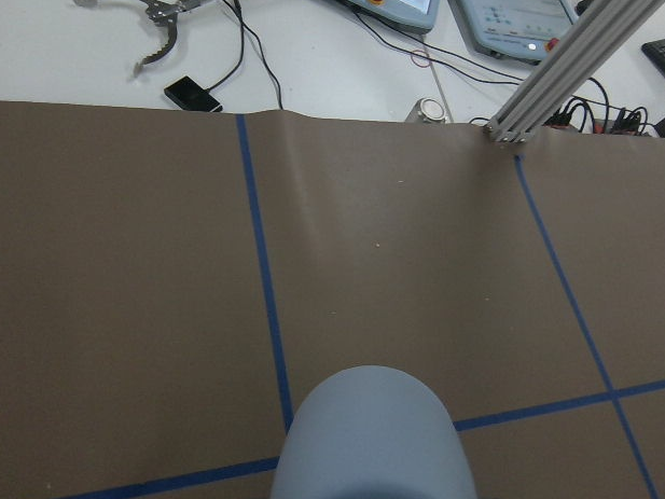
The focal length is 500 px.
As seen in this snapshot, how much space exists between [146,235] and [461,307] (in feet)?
1.190

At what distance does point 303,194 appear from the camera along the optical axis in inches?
23.34

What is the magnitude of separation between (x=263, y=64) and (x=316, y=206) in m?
0.340

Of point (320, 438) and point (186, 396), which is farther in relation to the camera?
point (186, 396)

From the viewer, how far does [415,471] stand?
136 millimetres

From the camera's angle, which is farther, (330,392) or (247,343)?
(247,343)

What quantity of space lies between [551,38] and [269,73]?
25.24 inches

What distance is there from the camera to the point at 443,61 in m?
0.952

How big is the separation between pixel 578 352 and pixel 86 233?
1.897ft

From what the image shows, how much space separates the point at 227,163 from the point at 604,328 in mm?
519

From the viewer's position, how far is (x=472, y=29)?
1000 mm

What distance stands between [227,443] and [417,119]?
578mm

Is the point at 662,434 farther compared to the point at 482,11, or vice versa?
the point at 482,11

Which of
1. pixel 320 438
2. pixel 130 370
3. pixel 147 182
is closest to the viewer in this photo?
pixel 320 438

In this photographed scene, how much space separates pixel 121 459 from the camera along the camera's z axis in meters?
0.422

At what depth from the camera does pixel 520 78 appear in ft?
3.301

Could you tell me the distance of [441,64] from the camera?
37.32 inches

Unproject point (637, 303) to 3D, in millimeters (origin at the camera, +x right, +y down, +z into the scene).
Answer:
(420, 74, 684)

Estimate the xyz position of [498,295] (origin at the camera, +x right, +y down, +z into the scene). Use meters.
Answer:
(0.205, 0.057, 0.616)

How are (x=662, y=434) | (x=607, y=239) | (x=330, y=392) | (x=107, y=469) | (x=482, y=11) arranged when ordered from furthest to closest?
(x=482, y=11), (x=607, y=239), (x=662, y=434), (x=107, y=469), (x=330, y=392)

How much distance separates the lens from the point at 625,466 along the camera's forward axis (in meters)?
0.566

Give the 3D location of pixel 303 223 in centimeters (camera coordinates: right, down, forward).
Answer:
(-3.3, -3.0, 57.6)

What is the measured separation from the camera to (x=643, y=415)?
1.986ft
